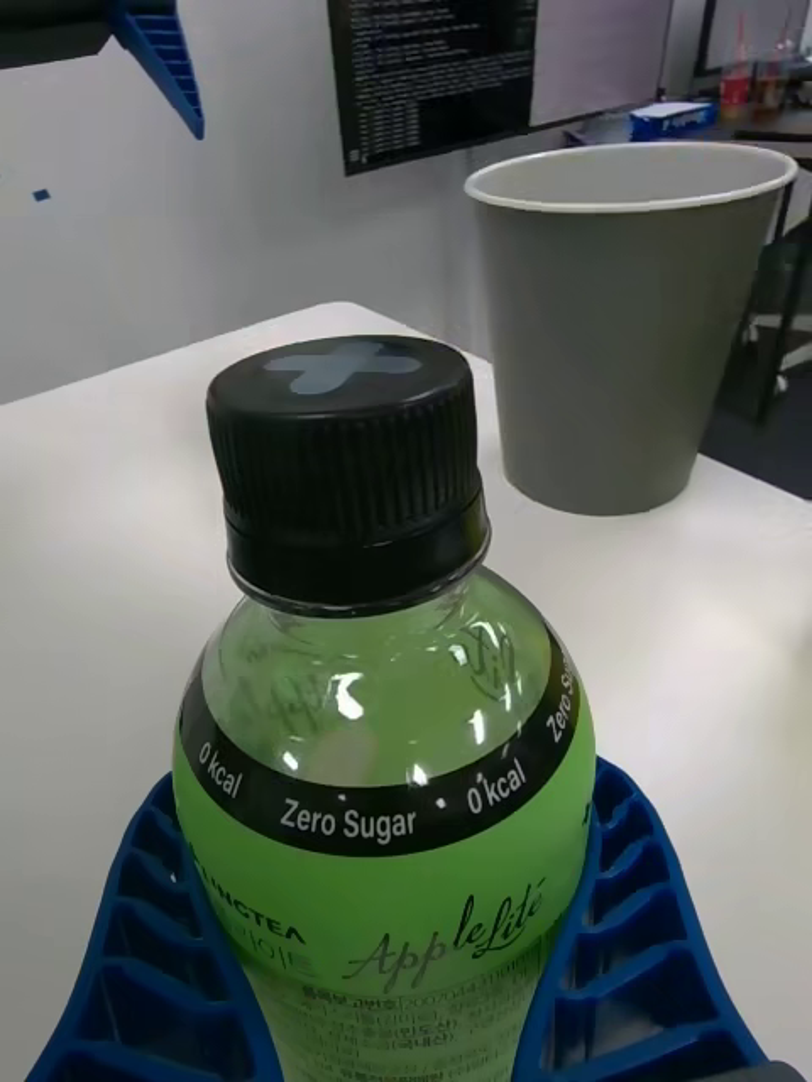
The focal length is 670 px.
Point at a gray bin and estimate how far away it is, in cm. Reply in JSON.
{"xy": [616, 313], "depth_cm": 40.7}
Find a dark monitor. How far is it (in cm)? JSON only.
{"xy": [398, 80], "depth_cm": 139.6}
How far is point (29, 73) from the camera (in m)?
1.29
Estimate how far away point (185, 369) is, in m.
0.83
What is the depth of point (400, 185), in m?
1.87
